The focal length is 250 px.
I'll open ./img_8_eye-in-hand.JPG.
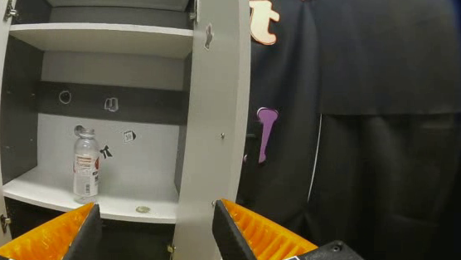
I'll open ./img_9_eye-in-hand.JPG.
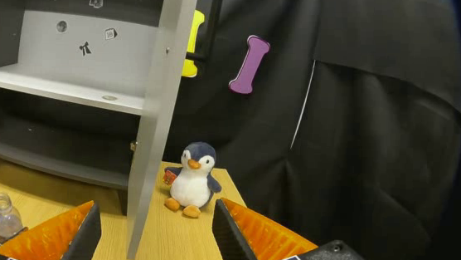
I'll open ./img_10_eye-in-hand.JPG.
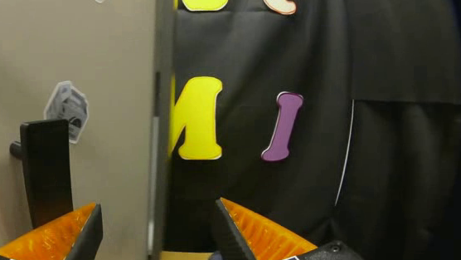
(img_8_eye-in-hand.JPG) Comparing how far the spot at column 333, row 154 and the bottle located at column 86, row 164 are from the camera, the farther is the spot at column 333, row 154.
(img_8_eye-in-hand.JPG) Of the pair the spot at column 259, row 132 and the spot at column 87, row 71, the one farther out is the spot at column 259, row 132.
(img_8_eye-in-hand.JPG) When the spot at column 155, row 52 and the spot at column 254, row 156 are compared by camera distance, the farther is the spot at column 254, row 156.
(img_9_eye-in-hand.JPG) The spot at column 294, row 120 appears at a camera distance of 125 centimeters.
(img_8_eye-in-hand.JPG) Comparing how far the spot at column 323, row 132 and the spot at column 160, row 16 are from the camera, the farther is the spot at column 323, row 132.
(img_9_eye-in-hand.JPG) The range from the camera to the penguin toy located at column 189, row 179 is 64 centimeters.
